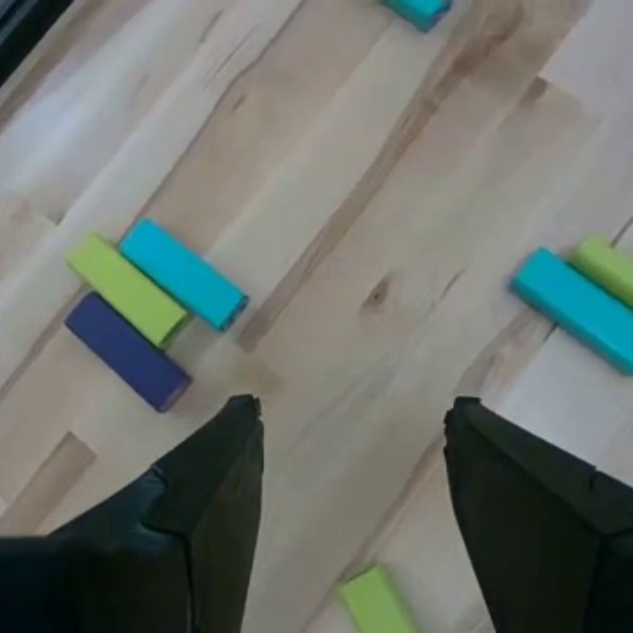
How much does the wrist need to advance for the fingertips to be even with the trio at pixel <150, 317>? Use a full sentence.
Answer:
Measured along the approach axis, the fingertips are short of the trio at pixel <150, 317> by 7.7 inches.
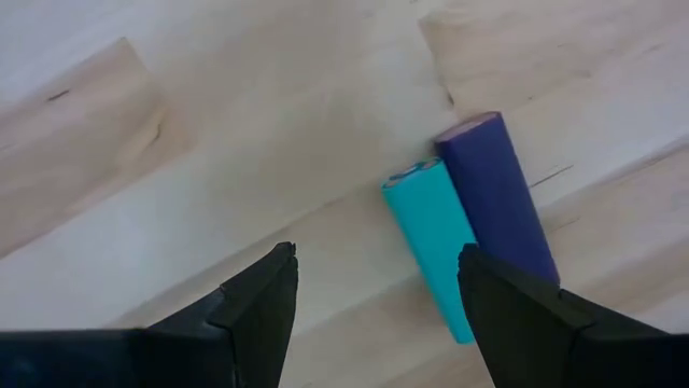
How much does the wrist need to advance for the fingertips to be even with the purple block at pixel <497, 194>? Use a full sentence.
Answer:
Measured along the approach axis, the fingertips are short of the purple block at pixel <497, 194> by 0.9 inches.
